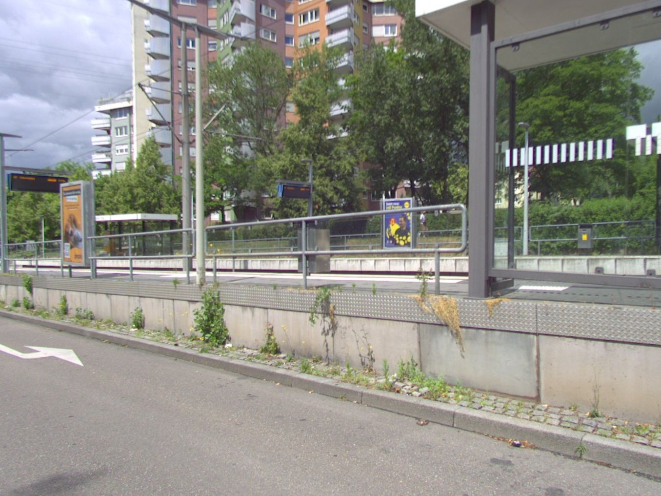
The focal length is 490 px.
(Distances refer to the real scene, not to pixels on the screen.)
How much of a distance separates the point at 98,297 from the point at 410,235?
36.5 ft

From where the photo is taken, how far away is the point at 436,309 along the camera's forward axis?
4826 mm

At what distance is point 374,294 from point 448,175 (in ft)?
95.4

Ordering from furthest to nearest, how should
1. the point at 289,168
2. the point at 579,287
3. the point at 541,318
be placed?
the point at 289,168, the point at 579,287, the point at 541,318

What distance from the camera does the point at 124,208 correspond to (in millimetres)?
46157

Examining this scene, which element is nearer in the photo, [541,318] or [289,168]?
[541,318]

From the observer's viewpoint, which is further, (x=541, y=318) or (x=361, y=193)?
(x=361, y=193)

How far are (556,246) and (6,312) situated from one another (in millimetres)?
21774

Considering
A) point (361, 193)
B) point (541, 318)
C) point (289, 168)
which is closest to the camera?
point (541, 318)

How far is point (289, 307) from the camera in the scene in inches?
244

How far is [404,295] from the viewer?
16.6ft

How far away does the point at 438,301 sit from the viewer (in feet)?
15.7

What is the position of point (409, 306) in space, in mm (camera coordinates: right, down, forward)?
(822, 591, 5028)

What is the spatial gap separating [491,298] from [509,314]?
0.75 ft

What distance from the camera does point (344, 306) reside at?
5593 millimetres

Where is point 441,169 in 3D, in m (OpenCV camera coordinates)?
(7.36, -5.05, 32.09)

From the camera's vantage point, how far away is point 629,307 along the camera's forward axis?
3.71m

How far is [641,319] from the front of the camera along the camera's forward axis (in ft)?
11.9

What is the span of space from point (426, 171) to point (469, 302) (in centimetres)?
2809

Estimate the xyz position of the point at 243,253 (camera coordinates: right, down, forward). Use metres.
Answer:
(-1.25, 0.08, 7.08)

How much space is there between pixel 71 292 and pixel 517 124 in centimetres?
1010

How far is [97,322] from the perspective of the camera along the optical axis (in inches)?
388

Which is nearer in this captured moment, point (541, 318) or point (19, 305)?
point (541, 318)
